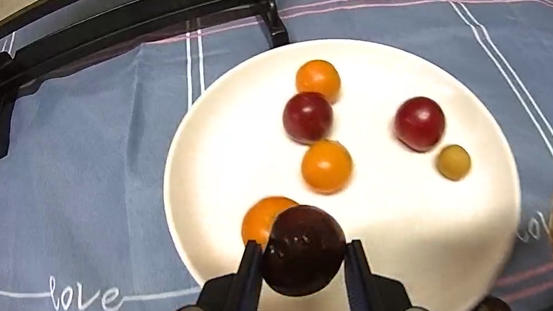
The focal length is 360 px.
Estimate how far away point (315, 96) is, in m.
0.261
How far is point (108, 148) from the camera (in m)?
0.282
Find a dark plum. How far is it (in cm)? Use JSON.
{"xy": [303, 255], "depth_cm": 10.9}
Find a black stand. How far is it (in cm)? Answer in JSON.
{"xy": [1, 77], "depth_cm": 29.7}
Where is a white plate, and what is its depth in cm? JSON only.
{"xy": [435, 234], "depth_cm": 23.6}
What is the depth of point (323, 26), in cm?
36.0
